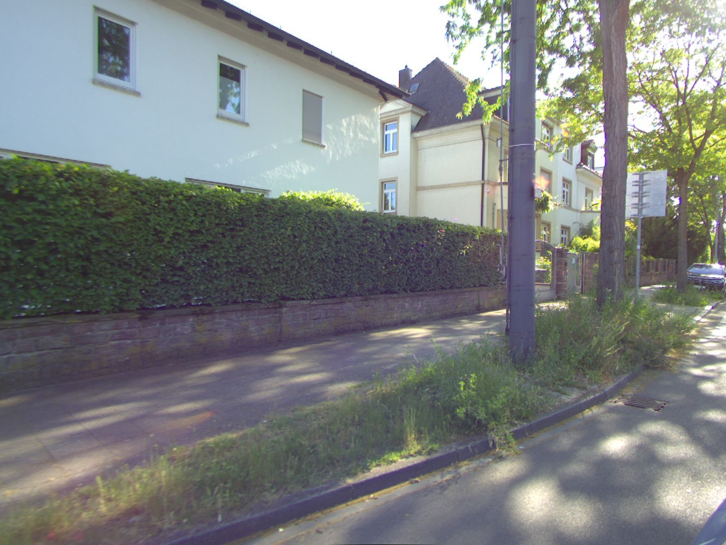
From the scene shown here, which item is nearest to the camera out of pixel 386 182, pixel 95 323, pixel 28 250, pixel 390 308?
pixel 28 250

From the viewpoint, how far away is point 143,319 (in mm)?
5388

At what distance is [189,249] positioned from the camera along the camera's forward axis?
18.7 feet

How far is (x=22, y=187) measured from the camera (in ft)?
15.0

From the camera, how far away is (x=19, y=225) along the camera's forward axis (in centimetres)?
448

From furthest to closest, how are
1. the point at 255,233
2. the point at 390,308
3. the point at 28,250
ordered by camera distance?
the point at 390,308
the point at 255,233
the point at 28,250

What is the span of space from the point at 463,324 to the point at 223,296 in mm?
4875

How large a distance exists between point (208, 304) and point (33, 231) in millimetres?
2032

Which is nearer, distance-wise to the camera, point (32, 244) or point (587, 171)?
point (32, 244)

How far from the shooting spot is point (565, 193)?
33.4m

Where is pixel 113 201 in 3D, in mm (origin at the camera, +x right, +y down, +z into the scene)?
(-2733, -746, 5080)

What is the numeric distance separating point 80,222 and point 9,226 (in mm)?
570

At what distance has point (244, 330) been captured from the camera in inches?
251

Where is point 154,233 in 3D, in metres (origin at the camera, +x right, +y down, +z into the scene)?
(-2.45, -0.44, 5.42)

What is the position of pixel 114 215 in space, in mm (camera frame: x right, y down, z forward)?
(-2706, -600, 5043)

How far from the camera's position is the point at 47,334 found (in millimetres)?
4728

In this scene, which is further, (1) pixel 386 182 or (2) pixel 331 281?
(1) pixel 386 182

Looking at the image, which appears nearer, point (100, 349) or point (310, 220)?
point (100, 349)

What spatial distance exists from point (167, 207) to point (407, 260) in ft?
16.0

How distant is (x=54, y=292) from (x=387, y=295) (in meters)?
5.36

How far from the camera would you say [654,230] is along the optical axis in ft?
122

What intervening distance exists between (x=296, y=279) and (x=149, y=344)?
2283 mm

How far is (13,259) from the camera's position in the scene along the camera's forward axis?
448 cm
